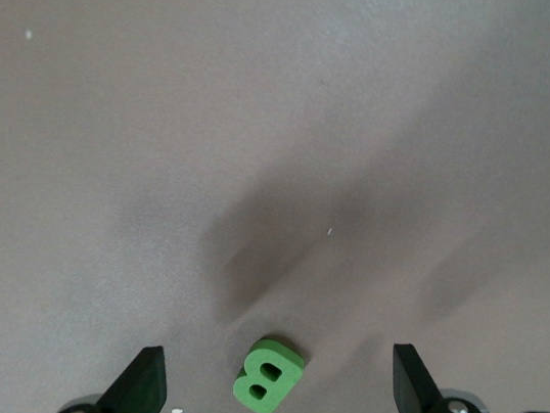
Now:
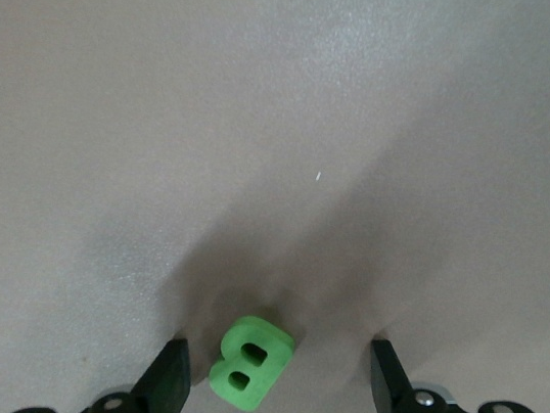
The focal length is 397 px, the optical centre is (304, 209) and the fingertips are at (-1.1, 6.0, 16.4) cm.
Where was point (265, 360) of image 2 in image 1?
[279, 377]
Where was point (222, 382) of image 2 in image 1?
[244, 392]
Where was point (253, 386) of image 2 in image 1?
[269, 397]
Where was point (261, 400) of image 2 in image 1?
[275, 407]
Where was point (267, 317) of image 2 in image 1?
[283, 341]
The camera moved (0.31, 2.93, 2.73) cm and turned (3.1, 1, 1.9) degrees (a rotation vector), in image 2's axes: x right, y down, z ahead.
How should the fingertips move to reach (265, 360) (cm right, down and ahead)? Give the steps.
Same point in image 1: (279, 377)
Lens distortion: small
With the camera's turn undone = (279, 377) rotated by (-3.1, -1, -1.9) degrees = (277, 404)
Shift in y = 404 − 360 = 44 px
Pixels from centre = 404 − 209 = 195 px
Depth = (focal length × move down − pixels from centre × move ahead) / shift = (397 × 2.93 − 195 × 2.73) / 44 = (1163.21 − 532.35) / 44 = 630.86 / 44 = 14.3 cm
Right of the camera = (x − centre x) × depth / focal length = (265 − 304) × 14.3 / 397 = -1.4 cm
Down from the camera = (y − centre y) × depth / focal length = (360 − 209) × 14.3 / 397 = 5.4 cm
Offset = (right, down, depth) − fingertips = (-1.4, 5.4, 14.3) − (-1.1, 6.0, 16.4) = (-0.3, -0.6, -2.1) cm
Would the fingertips close on that exact spot? yes
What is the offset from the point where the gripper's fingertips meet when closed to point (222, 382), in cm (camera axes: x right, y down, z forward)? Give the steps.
Same point in image 1: (244, 392)
Lens distortion: small
With the camera's turn undone = (244, 392) rotated by (-3.1, -1, -1.9) degrees = (242, 421)
Shift in y = 421 − 382 = 39 px
Pixels from centre = 421 − 209 = 212 px
Depth = (focal length × move down − pixels from centre × move ahead) / shift = (397 × 2.93 − 212 × 2.73) / 39 = (1163.21 − 578.76) / 39 = 584.45 / 39 = 15.0 cm
Right of the camera = (x − centre x) × depth / focal length = (222 − 304) × 15.0 / 397 = -3.1 cm
Down from the camera = (y − centre y) × depth / focal length = (382 − 209) × 15.0 / 397 = 6.5 cm
Offset = (right, down, depth) − fingertips = (-3.1, 6.5, 15.0) − (-1.1, 6.0, 16.4) = (-2.0, 0.5, -1.4) cm
Would the fingertips close on that exact spot? maybe
